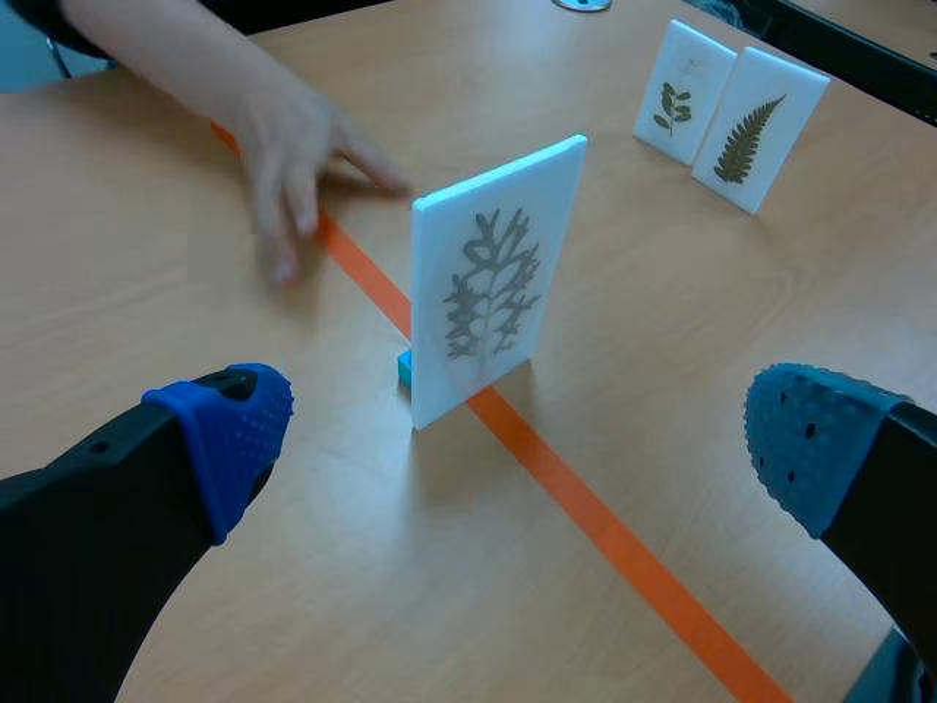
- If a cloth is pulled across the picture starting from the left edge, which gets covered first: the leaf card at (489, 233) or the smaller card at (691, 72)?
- the leaf card
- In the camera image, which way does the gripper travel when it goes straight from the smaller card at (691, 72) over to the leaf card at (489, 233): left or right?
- left
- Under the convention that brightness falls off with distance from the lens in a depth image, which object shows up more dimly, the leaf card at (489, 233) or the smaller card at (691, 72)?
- the smaller card
